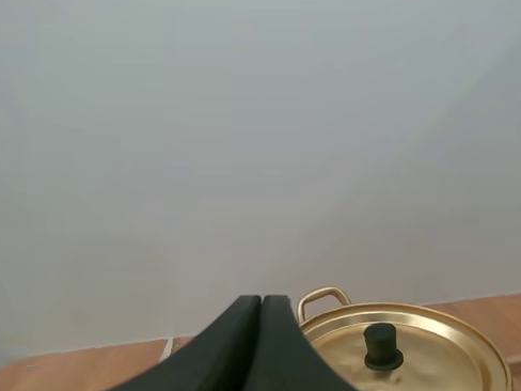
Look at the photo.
If I flick the black knob sideways toward whichever left-or-right border of the image is closest, does it go right or left?
Answer: right
After flipping this image so left swaps with right, is the black knob on the left or right?
Answer: left
The gold pot near x=445, y=379 sits toward which compass direction, east or west, if this photo was taken with the camera level and looking north?
Answer: east
Which way must the camera pan, left or right, for the gold pot near x=445, y=379 to leave the frame without ever passing the middle?
Answer: left
